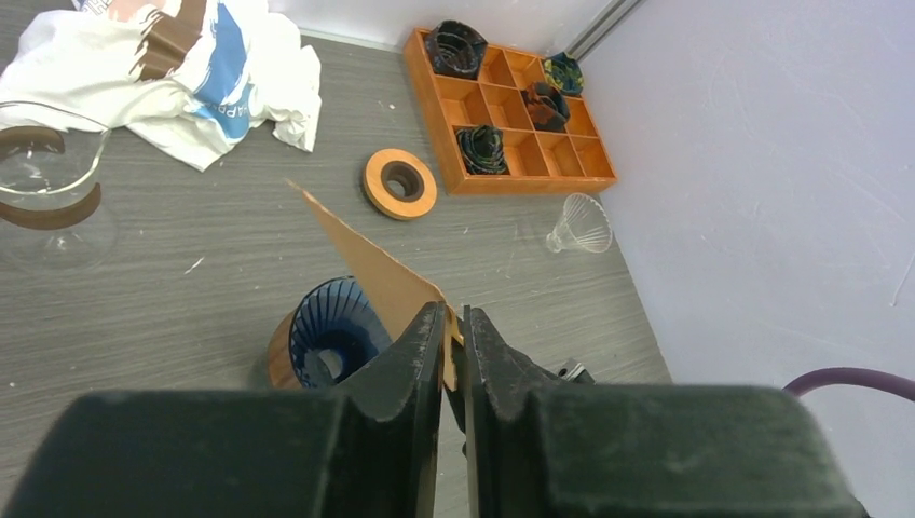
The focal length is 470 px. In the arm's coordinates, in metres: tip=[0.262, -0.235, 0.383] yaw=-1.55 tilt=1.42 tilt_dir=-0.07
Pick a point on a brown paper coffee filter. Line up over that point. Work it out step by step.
Brown paper coffee filter: at (398, 291)
Where the gripper would land: (241, 453)
Error right in the image ≈ 0.003 m
Error up in the image ≈ 0.030 m
Image right, in the arm's axes = (cos(yaw), sin(yaw)) = (cos(-1.55), sin(-1.55)) = (0.021, -1.000)
Image up, in the arm's axes = (-sin(yaw), cos(yaw)) = (1.000, 0.021)
Move = error right * image right + error up * image up = 0.003 * (0.021, -1.000) + 0.030 * (1.000, 0.021) = (0.030, -0.002) m
New position = tip + move = (0.262, -0.235) + (0.030, -0.002) = (0.292, -0.237) m
Distance to move = sqrt(0.030^2 + (-0.002)^2) = 0.030 m
Already lined up (within 0.02 m)? 0.030 >= 0.02, so no
